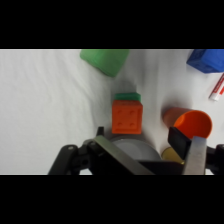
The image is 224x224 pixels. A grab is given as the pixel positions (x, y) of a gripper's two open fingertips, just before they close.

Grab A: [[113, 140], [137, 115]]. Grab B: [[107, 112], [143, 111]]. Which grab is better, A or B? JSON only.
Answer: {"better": "B", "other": "finger_hits_object"}

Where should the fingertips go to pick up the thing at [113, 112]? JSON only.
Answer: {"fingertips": [[106, 112], [144, 112]]}

